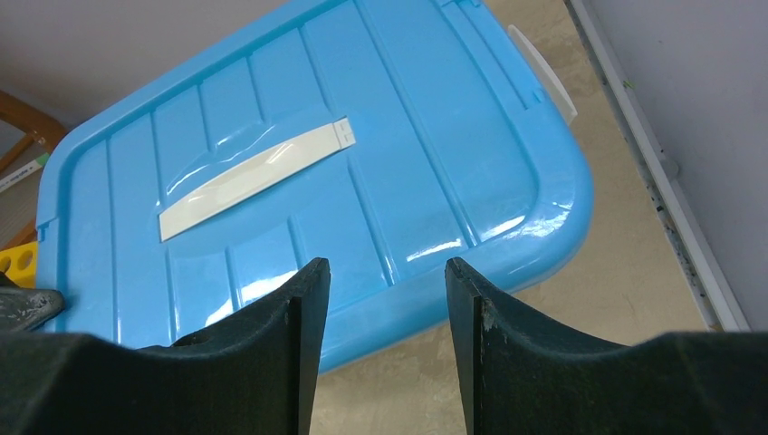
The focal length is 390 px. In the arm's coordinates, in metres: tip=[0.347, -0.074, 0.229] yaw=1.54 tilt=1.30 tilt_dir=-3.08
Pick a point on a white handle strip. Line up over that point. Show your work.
White handle strip: pixel (254, 179)
Spot straight below the gripper: (406, 280)
Error right in the image ≈ -0.091 m
Error up in the image ≈ 0.066 m
Image right, in the arm's axes = (cos(yaw), sin(yaw)) = (cos(1.54), sin(1.54)) = (0.031, 1.000)
Image up, in the arm's axes = (-sin(yaw), cos(yaw)) = (-1.000, 0.031)
Move = error right × image right + error up × image up = -0.091 × (0.031, 1.000) + 0.066 × (-1.000, 0.031) = (-0.069, -0.089) m
New position = tip + move = (0.347, -0.074) + (-0.069, -0.089) = (0.278, -0.163) m
Length of the move = √((-0.069)² + (-0.089)²) = 0.113 m
Lined up to begin with (within 0.02 m)? 0.113 ≥ 0.02, so no
